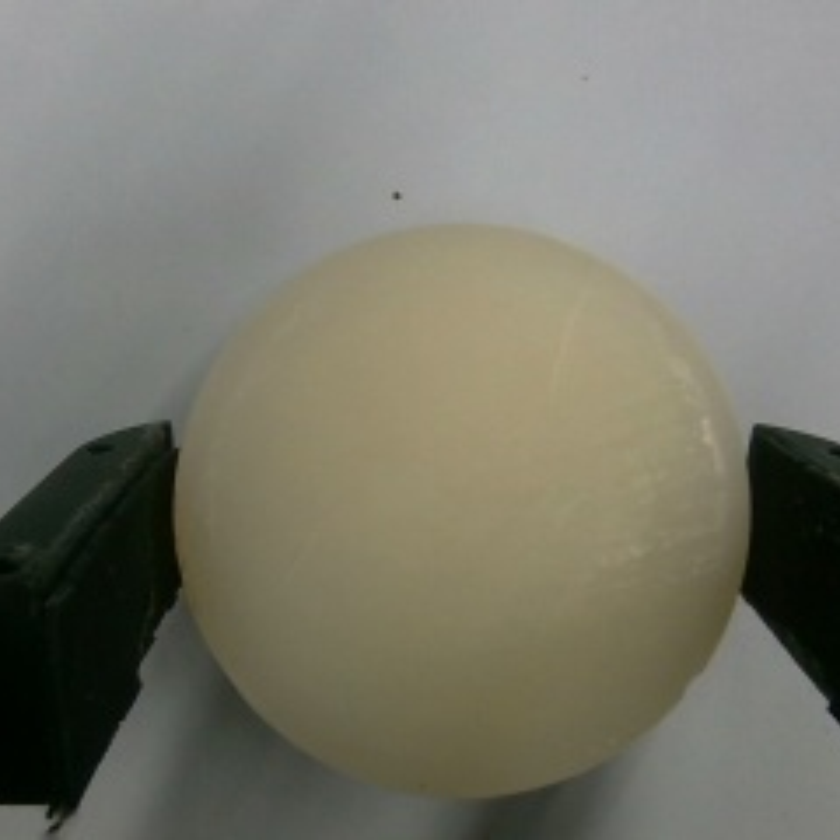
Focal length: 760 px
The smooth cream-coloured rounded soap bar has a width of 5.9 centimeters.
